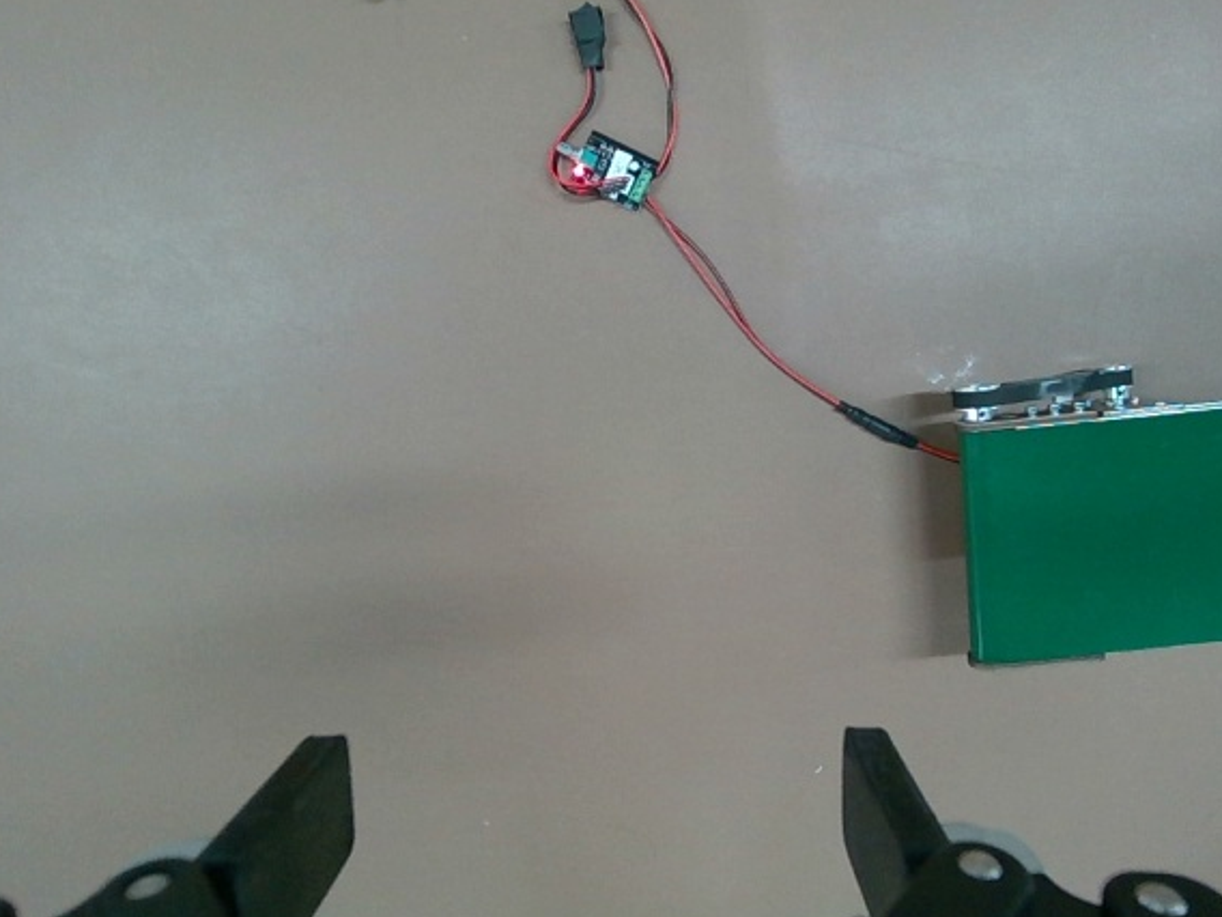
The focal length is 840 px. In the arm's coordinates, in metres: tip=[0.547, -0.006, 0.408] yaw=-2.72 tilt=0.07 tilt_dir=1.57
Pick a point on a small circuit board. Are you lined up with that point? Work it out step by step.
Small circuit board: pixel (612, 166)
Where the gripper would land: (657, 432)
Gap right in the image ≈ -0.026 m
Gap up in the image ≈ 0.176 m
Image right, in the arm's axes = (cos(yaw), sin(yaw)) = (cos(-2.72), sin(-2.72)) = (-0.912, -0.409)
Image up, in the arm's axes = (-sin(yaw), cos(yaw)) = (0.409, -0.912)
Move = gap right * image right + gap up * image up = -0.026 * (-0.912, -0.409) + 0.176 * (0.409, -0.912) = (0.096, -0.150) m
Target = tip + move = (0.547, -0.006) + (0.096, -0.150) = (0.643, -0.156) m
Distance to move = sqrt(0.096^2 + (-0.150)^2) = 0.178 m
Lined up (within 0.02 m)? 0.178 >= 0.02, so no
